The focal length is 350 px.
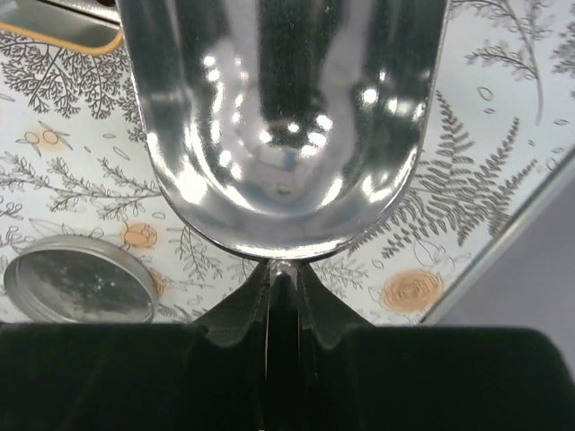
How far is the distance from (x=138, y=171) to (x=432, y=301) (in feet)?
0.664

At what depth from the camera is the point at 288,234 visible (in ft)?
0.305

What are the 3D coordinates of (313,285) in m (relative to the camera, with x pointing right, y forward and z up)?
(0.008, 0.109, -0.020)

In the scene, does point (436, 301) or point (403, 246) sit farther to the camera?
point (436, 301)

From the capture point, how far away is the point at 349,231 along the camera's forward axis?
93 millimetres

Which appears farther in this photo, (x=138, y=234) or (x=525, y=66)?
(x=138, y=234)

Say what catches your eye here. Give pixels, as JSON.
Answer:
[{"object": "metal scoop", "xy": [283, 117]}]

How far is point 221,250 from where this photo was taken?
21.1cm

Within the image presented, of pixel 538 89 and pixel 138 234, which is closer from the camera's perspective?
pixel 538 89

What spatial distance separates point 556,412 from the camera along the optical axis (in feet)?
0.098

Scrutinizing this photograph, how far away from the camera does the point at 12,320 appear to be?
0.242 metres

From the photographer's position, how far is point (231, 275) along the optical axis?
0.222m

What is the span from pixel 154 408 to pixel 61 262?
8.41 inches

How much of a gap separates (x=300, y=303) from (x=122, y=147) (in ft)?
0.421

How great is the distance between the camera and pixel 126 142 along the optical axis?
0.560ft

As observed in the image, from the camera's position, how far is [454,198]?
0.193m

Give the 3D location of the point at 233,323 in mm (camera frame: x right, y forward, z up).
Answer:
(-12, 80, -24)

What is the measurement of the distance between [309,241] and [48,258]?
18.4 centimetres
